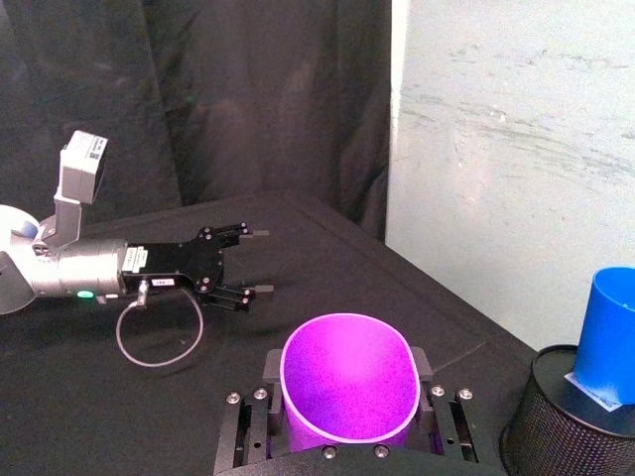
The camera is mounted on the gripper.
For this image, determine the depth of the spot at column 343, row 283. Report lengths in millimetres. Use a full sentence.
Along the camera's viewing axis, the spot at column 343, row 283 is 573 millimetres out.
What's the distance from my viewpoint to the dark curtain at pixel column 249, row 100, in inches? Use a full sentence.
The range from the camera to the dark curtain at pixel column 249, row 100 is 31.7 inches.
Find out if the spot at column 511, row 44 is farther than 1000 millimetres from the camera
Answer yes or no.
No
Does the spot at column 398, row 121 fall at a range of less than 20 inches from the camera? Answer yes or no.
No
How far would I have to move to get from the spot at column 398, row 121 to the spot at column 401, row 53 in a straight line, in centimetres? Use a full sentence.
The spot at column 401, row 53 lies at a distance from the spot at column 398, row 121 of about 16.0 centimetres.
